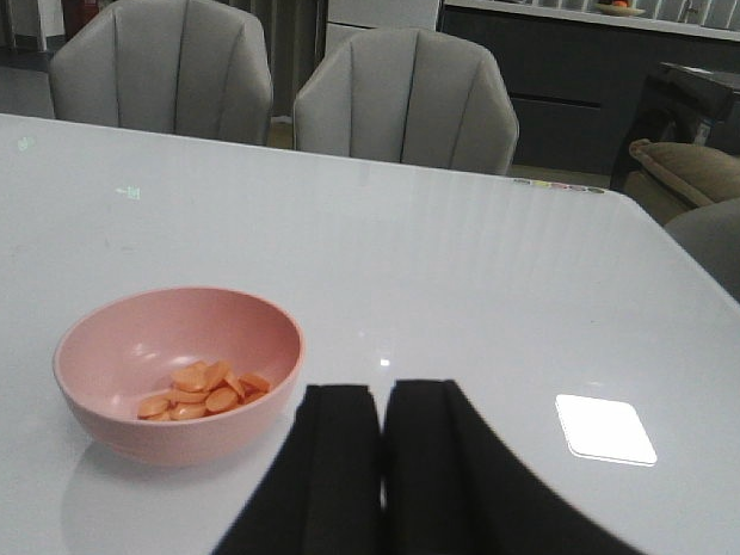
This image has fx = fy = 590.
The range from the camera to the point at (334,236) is 25.0 inches.
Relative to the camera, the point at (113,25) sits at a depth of 50.7 inches.
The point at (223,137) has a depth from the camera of 52.2 inches.
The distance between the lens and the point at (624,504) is 13.7 inches.
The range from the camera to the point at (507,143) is 47.2 inches.
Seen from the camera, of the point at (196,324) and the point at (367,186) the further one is the point at (367,186).
